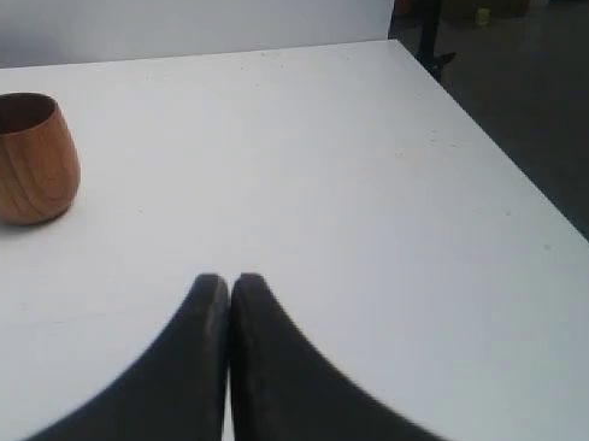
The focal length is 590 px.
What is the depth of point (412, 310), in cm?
35.6
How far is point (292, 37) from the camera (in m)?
0.700
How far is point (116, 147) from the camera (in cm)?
52.4
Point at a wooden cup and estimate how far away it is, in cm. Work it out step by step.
Location: (19, 157)
Edge pixels: (4, 94), (37, 225)
Apparent size = √((37 − 4)² + (225 − 94)²) = 135 px
Actual size ≈ 9.8 cm
Distance from the camera = focal length × actual size ÷ apparent size = 590 × 9.8 ÷ 135 = 42.8 cm
